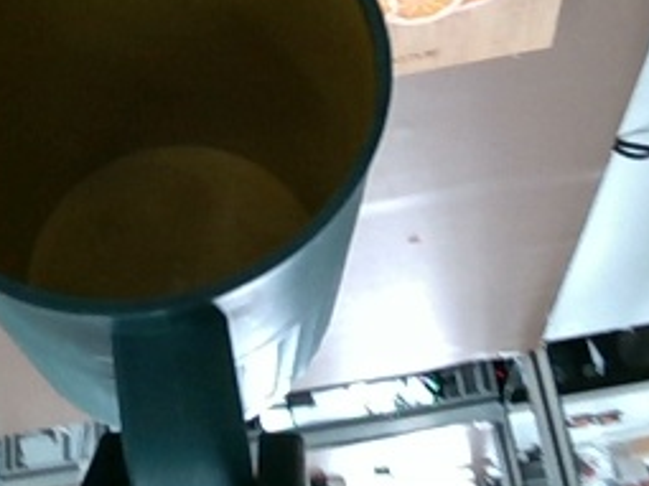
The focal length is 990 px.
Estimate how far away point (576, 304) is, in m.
1.445
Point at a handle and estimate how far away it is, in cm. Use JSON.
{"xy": [181, 410], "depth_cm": 13.2}
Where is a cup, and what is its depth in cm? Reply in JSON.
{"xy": [128, 118], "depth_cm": 21.7}
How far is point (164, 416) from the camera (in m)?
0.132
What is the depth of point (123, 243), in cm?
21.7
